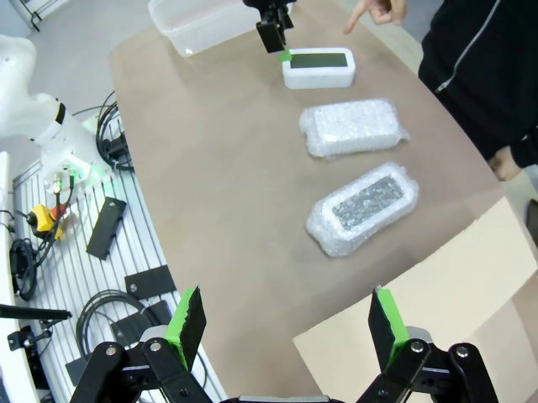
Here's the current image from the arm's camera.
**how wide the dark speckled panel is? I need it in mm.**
39mm

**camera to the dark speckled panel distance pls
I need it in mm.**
422mm

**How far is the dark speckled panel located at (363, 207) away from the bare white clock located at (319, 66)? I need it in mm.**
284mm

